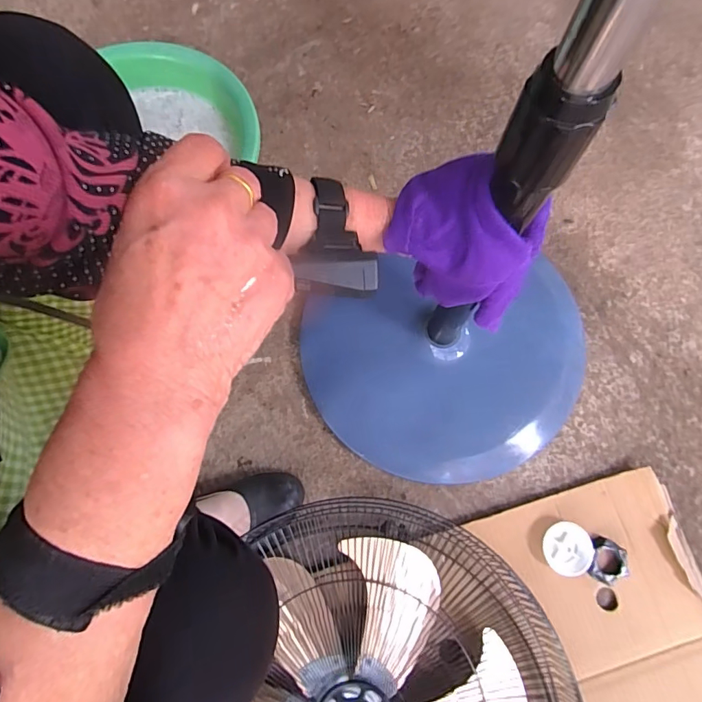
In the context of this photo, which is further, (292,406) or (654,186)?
(654,186)

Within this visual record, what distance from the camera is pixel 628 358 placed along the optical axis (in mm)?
696

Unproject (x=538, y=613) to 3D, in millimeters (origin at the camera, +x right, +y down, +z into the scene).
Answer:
(222, 311, 542)

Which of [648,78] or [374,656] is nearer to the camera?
[374,656]

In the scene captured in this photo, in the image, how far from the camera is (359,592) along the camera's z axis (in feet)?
1.87

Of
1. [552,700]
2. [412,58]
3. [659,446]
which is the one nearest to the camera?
[552,700]

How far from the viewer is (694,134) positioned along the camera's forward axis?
80.7 centimetres

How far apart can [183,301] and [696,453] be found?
76.2 cm

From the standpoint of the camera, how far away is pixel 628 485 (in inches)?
24.76

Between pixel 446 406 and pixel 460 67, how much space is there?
2.201 ft

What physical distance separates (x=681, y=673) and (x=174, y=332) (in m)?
0.75

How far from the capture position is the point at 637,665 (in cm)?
58.4

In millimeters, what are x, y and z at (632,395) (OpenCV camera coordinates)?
(425, 66, 680)

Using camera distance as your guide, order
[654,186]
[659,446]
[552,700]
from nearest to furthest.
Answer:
[552,700] < [659,446] < [654,186]

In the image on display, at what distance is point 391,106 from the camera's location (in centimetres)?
84.4

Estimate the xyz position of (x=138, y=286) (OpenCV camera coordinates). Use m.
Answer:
(-0.083, -0.025, 0.173)

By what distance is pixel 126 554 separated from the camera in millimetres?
176

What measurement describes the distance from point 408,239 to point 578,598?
1.807 ft

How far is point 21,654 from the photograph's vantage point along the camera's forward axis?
16.6 centimetres

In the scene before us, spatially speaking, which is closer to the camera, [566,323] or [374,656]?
[374,656]

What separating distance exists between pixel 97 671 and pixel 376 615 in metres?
0.46

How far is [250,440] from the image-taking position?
674 mm

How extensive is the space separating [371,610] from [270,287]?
0.52 meters
